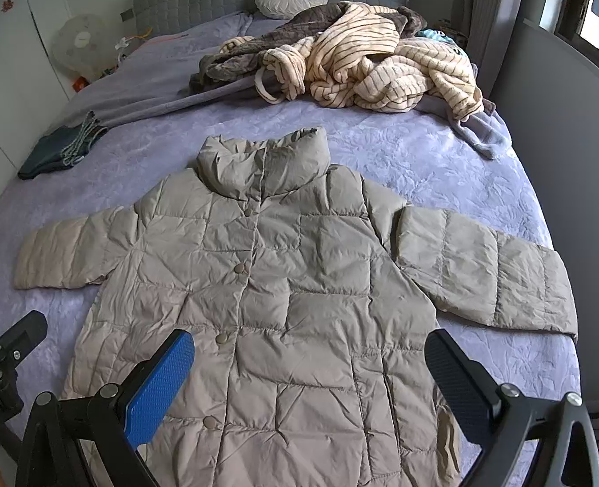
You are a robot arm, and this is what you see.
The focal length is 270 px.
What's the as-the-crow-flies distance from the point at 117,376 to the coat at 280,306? 250 mm
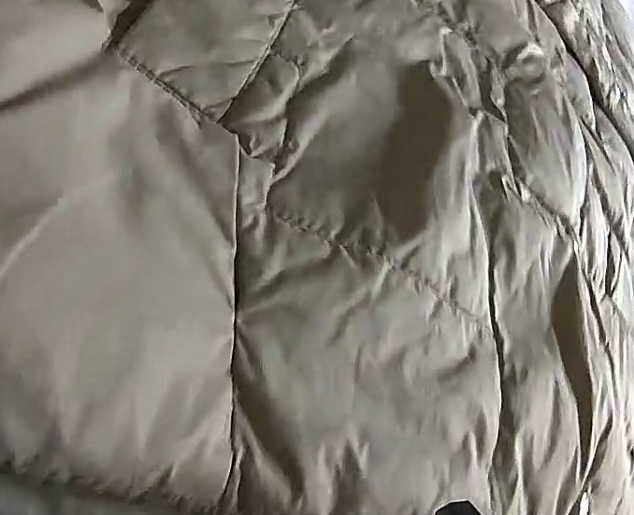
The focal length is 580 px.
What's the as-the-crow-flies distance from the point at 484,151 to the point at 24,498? 202 mm
